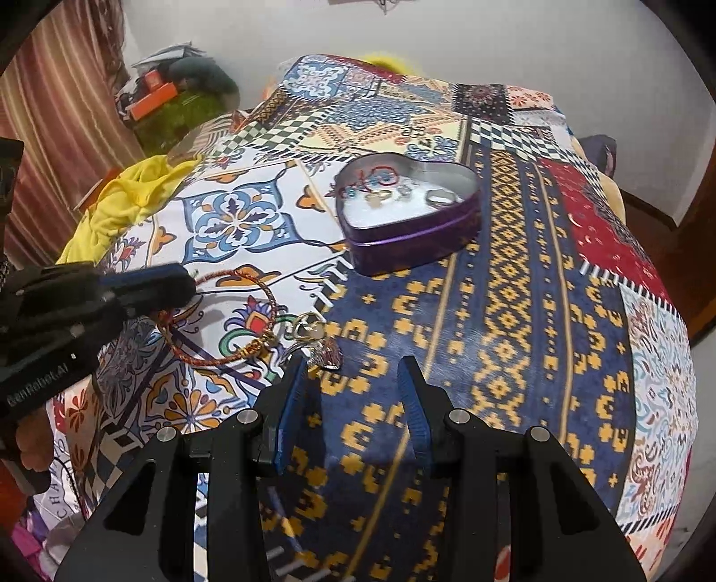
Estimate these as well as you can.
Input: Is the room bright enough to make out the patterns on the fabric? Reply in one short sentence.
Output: Yes, the room is lit well enough for the fabric's patterns to show clearly.
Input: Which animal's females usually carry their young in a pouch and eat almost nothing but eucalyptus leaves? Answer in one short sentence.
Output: Koalas carry their young in a pouch and feed mostly on eucalyptus leaves.
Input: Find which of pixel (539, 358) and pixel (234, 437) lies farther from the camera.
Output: Looks like pixel (539, 358).
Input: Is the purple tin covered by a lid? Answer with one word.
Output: No
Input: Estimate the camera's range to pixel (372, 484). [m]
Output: 0.094 m or so.
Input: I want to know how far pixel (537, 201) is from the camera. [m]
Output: 0.175 m, roughly.
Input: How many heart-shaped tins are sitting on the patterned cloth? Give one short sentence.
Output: There is one heart-shaped tin on the cloth.
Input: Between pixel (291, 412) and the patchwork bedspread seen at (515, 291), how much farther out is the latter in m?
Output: Estimated 0.050 m.
